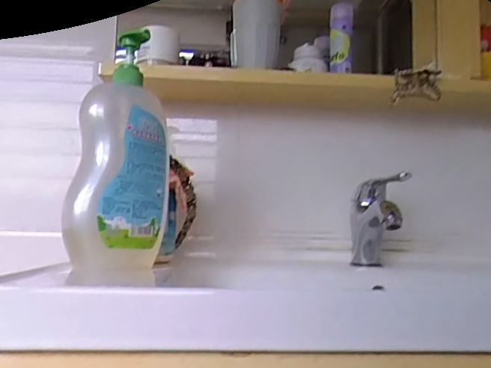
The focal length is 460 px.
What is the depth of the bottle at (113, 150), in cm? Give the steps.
Opposite edges: (128, 31), (112, 270)
Actual size ≈ 27.4 cm
Size in pixels = √((128 - 112)² + (270 - 31)²) = 240 px
Distance = focal length · actual size / size in pixels = 460 · 27.4 / 240 = 52.5 cm
